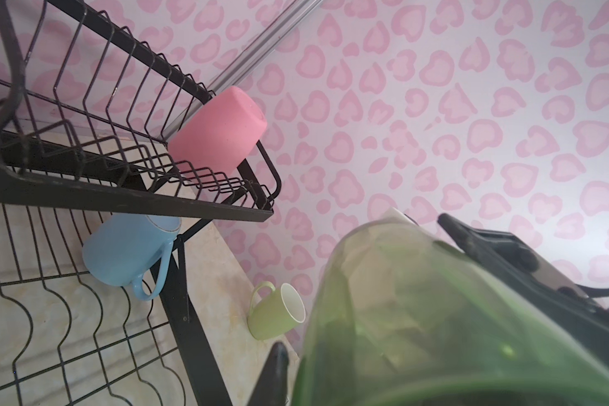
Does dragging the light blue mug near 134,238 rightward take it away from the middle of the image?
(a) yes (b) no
b
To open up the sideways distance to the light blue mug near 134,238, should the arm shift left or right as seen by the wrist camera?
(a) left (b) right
b
